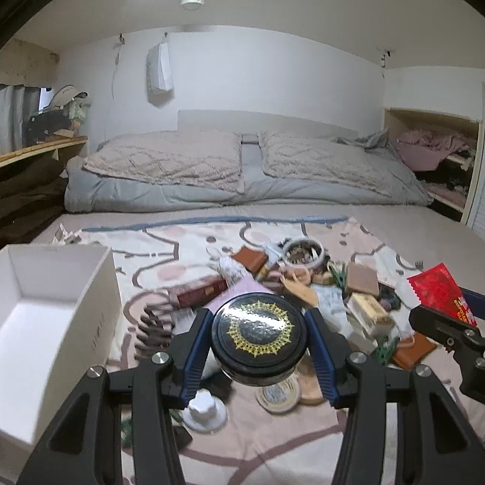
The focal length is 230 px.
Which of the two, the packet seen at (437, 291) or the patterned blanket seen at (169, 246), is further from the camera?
The patterned blanket.

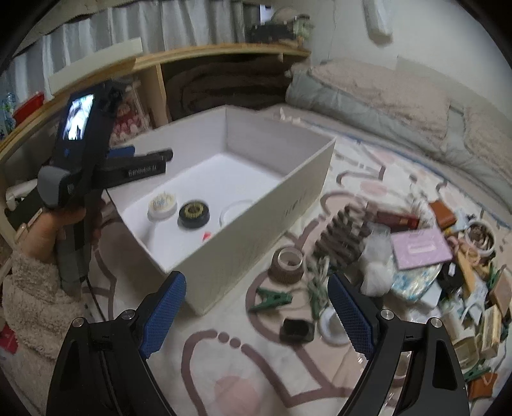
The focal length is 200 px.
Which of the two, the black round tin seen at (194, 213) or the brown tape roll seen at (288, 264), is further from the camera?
The black round tin.

